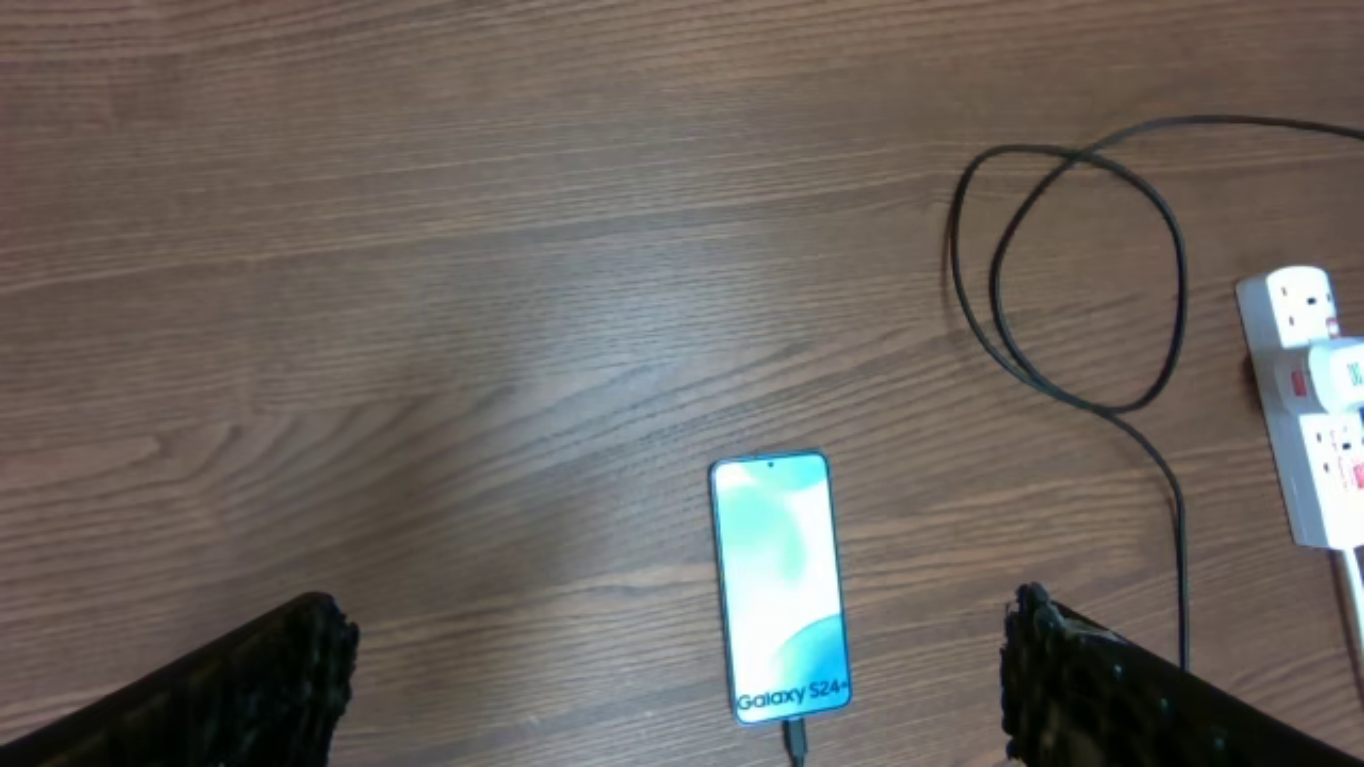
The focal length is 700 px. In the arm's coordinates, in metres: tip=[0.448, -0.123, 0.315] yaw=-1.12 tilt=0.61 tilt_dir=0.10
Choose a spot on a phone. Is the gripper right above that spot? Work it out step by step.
Phone: pixel (770, 488)
Where the gripper would land: (553, 498)
Gap right in the picture ≈ 0.130 m
Gap up in the picture ≈ 0.007 m
Picture right, in the arm's axes = (cos(yaw), sin(yaw)) = (cos(-1.12), sin(-1.12)) = (0.436, -0.900)
Picture up, in the arm's axes = (-sin(yaw), cos(yaw)) = (0.900, 0.436)
Move = gap right × picture right + gap up × picture up = 0.130 × (0.436, -0.900) + 0.007 × (0.900, 0.436) = (0.063, -0.114) m
New position = tip + move = (0.448, -0.123) + (0.063, -0.114) = (0.511, -0.237) m
Length of the move = √(0.063² + (-0.114)²) = 0.130 m
Lined up (within 0.02 m)? 0.130 ≥ 0.02, so no
